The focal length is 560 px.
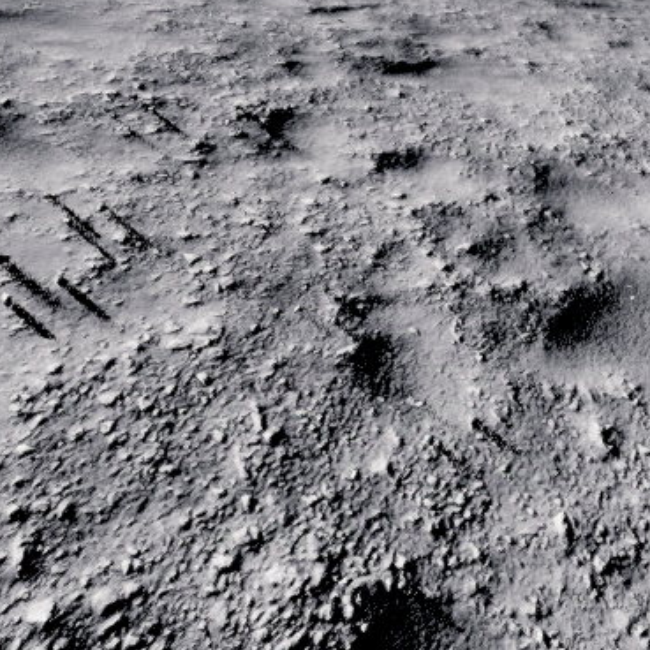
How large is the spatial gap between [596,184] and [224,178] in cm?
292

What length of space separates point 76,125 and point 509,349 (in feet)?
10.9

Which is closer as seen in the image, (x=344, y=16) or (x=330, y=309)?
(x=330, y=309)

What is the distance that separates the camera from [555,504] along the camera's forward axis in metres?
2.20

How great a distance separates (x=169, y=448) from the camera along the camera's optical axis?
2.13 m

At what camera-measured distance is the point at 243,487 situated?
6.73 ft

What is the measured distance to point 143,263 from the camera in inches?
118

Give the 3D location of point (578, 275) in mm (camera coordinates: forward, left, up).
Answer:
(3541, -1558, 284)

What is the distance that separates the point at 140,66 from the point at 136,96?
1008 mm

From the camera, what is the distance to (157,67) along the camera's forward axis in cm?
521

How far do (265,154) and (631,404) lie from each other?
2.91 metres

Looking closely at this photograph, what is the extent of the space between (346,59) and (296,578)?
18.7 feet

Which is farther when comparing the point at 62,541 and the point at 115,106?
the point at 115,106

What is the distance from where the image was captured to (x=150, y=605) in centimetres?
168

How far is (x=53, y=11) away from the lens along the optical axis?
5.93 meters

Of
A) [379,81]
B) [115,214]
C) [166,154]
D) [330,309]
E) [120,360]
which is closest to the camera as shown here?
[120,360]

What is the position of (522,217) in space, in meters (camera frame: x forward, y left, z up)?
(4.03, -1.36, 0.72)

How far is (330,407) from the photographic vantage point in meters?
2.41

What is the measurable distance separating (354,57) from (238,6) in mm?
1820

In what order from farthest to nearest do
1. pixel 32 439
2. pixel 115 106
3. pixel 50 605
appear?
pixel 115 106 → pixel 32 439 → pixel 50 605

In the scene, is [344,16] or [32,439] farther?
[344,16]

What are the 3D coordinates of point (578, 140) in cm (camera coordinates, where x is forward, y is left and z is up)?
(532, -228, 163)

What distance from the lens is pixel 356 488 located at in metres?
2.12
